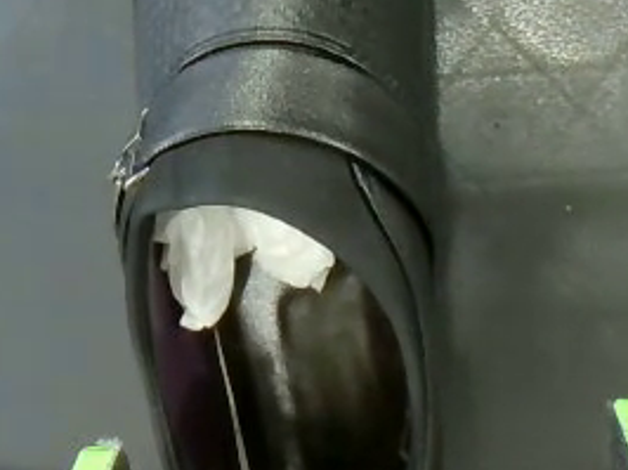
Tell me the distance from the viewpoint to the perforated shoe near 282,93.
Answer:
The perforated shoe near 282,93 sits about 0.179 metres away.
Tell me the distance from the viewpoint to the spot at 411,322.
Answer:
The spot at 411,322 sits about 0.181 metres away.
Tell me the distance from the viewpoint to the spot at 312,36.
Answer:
The spot at 312,36 sits about 0.188 metres away.
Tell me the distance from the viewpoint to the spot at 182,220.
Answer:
The spot at 182,220 sits about 0.215 metres away.
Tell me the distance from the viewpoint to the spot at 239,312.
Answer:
The spot at 239,312 sits about 0.244 metres away.
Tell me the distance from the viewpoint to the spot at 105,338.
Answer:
The spot at 105,338 sits about 0.294 metres away.
